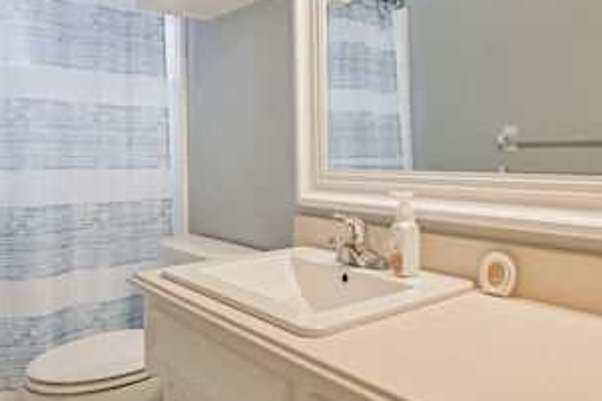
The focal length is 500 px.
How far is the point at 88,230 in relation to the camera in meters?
1.92

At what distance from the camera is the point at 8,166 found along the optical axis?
1.72m

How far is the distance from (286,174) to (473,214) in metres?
0.62

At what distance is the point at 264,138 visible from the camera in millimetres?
1618

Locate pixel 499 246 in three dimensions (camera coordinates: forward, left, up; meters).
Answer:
(1.05, -0.38, -0.08)

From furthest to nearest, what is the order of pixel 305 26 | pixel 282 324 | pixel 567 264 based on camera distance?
pixel 305 26 → pixel 567 264 → pixel 282 324

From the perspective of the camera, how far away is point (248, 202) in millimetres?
1708

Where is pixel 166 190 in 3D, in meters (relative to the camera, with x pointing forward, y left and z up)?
(2.09, 0.58, 0.05)

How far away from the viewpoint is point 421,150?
4.04ft

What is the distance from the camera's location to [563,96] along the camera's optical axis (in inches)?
39.3

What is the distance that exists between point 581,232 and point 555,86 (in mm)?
284

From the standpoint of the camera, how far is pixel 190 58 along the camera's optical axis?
1953 mm

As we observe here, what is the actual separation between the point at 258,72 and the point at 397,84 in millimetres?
521

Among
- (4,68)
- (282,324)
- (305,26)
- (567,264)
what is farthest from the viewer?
(4,68)

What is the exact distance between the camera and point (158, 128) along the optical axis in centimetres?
203

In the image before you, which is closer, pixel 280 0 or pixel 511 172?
pixel 511 172

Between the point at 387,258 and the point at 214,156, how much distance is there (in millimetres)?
919

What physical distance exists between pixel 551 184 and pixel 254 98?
0.94 m

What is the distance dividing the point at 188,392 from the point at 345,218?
1.68ft

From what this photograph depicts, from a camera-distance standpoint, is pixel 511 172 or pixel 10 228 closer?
pixel 511 172

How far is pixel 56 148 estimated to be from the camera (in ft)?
5.94

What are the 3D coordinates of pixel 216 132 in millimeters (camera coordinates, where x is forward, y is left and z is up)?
(1843, 326, 260)

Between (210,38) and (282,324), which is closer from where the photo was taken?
(282,324)
